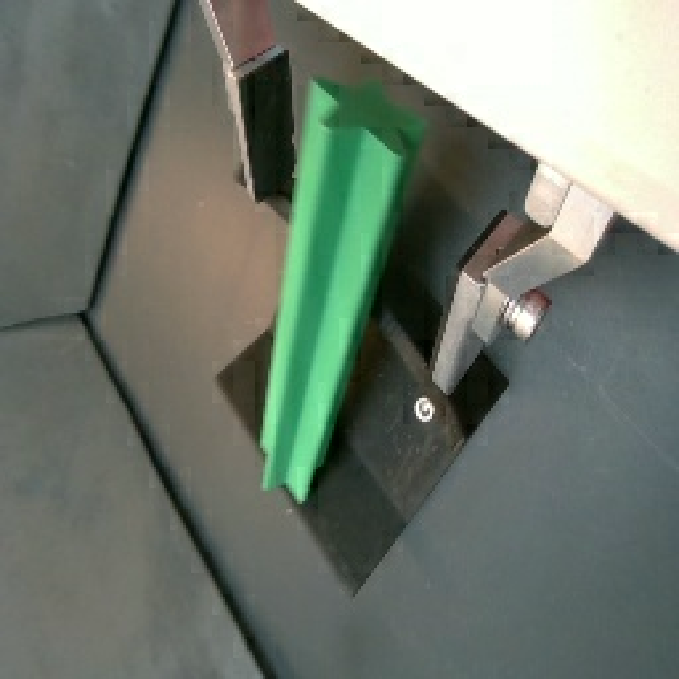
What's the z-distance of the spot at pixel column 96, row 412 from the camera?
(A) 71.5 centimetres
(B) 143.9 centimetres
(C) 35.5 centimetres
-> C
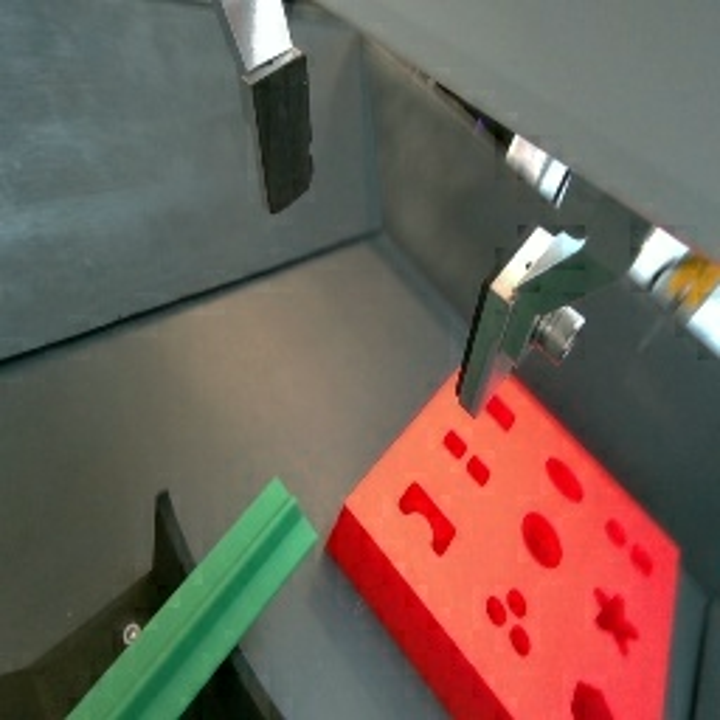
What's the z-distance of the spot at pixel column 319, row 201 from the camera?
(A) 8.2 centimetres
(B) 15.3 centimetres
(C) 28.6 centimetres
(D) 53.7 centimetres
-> D
